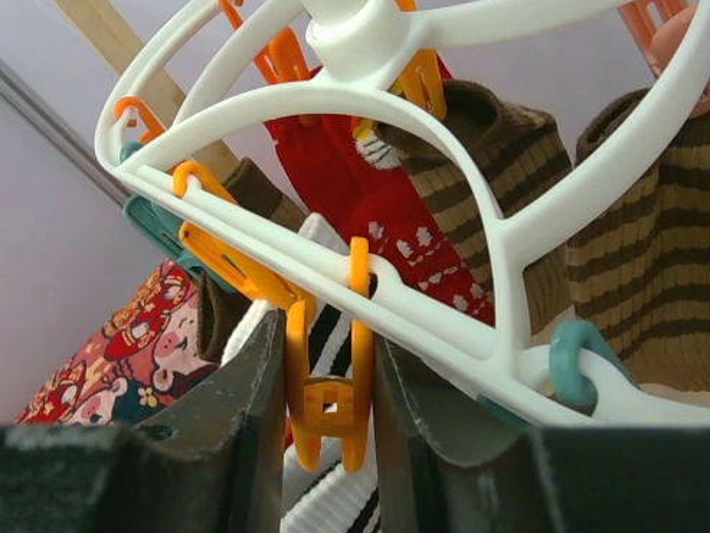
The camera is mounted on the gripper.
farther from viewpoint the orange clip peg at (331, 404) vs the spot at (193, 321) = spot at (193, 321)
